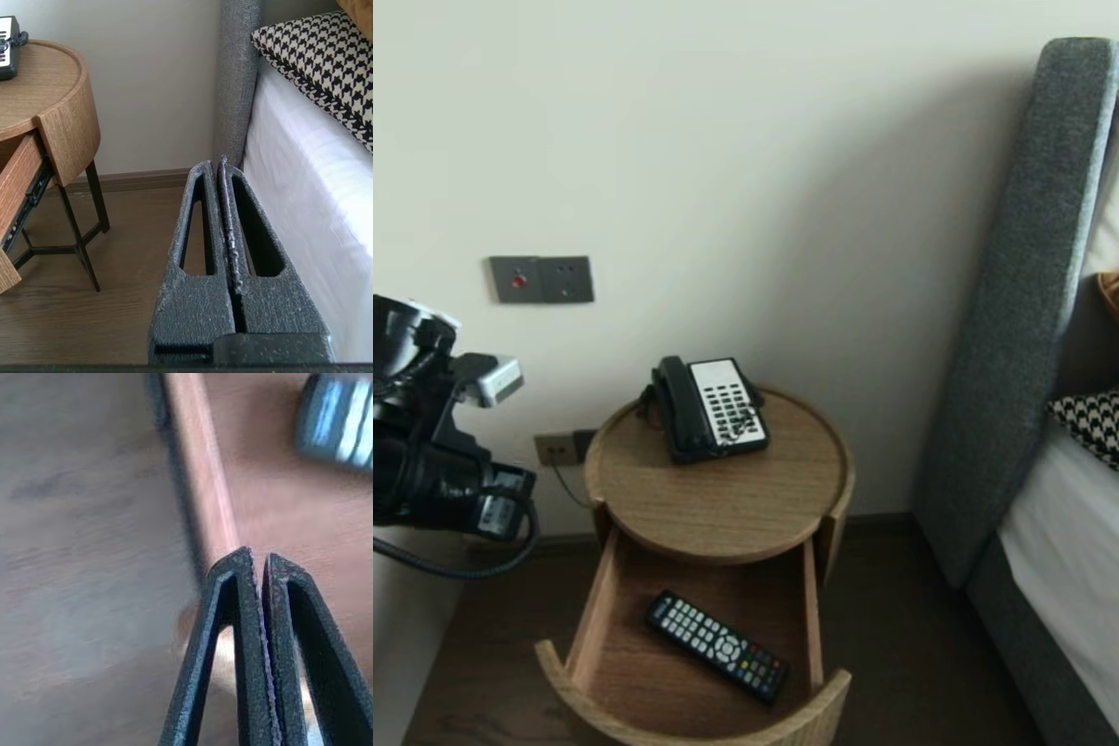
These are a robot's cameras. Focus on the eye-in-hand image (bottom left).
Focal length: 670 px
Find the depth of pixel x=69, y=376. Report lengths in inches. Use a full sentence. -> The camera is separated from pixel x=69, y=376 by 35.9 inches.
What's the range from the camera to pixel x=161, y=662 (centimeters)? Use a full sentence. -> The z-distance from the camera to pixel x=161, y=662 is 92.1 centimeters.
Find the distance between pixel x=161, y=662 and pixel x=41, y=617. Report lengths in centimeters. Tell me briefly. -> Straight-line distance, pixel x=161, y=662 to pixel x=41, y=617: 17.7 centimeters.
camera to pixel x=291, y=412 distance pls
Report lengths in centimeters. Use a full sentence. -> The estimated depth of pixel x=291, y=412 from the camera is 41.1 centimeters.
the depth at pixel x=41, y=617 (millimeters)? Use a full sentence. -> In camera coordinates, pixel x=41, y=617 has a depth of 917 millimeters.
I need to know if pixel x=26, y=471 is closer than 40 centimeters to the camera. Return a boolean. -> false
